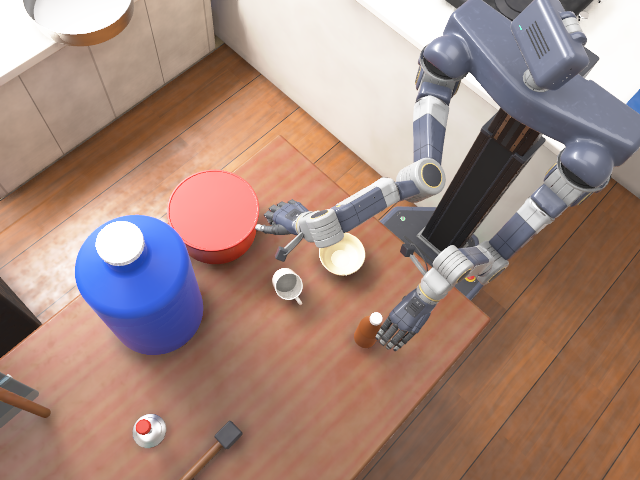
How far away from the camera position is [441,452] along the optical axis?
7.813 ft

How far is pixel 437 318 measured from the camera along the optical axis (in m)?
1.786

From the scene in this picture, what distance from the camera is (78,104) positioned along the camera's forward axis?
2.611 m

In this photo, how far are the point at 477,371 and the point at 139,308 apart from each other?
5.440 feet

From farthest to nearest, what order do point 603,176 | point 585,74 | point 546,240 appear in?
point 546,240 → point 585,74 → point 603,176

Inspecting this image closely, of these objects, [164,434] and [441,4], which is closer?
[164,434]

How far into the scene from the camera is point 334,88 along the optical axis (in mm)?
2651

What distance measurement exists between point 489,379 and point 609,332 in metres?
0.613

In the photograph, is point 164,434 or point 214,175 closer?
point 164,434

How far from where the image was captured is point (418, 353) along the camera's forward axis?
173.7 cm

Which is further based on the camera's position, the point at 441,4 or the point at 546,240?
the point at 546,240

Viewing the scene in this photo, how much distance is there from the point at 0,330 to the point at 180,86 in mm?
1475

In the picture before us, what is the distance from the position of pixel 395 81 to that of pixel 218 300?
113.5cm

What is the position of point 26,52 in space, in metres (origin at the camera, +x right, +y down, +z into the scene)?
(-1.089, -0.696, 2.210)

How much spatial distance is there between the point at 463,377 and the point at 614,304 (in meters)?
0.812

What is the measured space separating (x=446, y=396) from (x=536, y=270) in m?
0.745

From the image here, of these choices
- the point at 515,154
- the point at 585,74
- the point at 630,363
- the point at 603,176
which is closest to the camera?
the point at 603,176

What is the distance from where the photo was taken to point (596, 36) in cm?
211.6

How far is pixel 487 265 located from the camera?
1.450 metres

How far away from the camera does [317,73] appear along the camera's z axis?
2.670 meters

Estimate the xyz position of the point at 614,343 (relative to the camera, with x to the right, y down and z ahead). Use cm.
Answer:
(130.1, 45.7, 263.1)

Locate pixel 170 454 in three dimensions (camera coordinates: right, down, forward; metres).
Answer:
(-0.394, 0.566, 1.570)

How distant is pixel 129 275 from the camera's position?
1.315m
